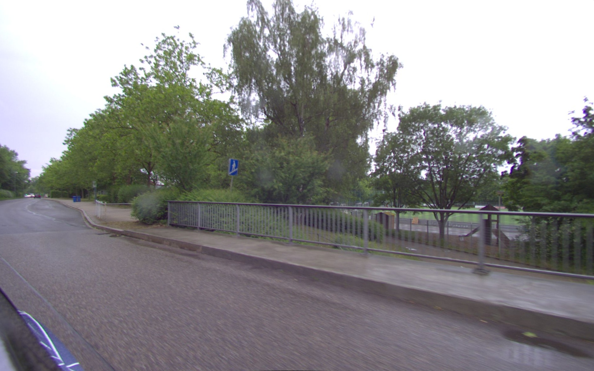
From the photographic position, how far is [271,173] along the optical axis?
1335 cm

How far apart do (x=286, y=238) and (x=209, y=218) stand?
2.93 metres

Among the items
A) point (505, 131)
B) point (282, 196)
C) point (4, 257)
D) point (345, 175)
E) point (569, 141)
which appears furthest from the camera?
point (505, 131)

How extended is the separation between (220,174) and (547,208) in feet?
74.4

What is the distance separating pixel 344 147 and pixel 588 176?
14777 mm

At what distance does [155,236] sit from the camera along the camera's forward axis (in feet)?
36.1

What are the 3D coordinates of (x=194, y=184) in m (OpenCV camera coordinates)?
(-4.12, 0.00, 12.95)

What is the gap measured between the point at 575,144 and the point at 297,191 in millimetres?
21316

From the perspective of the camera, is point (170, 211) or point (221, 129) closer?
point (170, 211)

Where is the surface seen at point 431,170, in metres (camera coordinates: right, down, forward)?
(15.87, -1.51, 35.23)

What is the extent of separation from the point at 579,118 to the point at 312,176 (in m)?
17.9

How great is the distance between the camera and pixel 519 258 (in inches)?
862

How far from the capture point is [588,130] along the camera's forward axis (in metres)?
18.6

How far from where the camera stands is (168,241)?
39.4 ft

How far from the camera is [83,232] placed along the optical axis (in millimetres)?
14255

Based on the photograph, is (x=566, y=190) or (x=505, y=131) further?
(x=505, y=131)

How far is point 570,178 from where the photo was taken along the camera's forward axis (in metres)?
20.5

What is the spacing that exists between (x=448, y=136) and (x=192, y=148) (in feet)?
85.0

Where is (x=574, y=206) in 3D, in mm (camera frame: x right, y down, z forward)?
(17001, 1279, 18608)

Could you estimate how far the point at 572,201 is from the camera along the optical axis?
64.0 ft

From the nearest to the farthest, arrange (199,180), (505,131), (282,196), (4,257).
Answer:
1. (4,257)
2. (282,196)
3. (199,180)
4. (505,131)

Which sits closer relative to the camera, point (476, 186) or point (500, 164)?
point (500, 164)

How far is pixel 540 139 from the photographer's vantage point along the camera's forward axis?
28203 mm
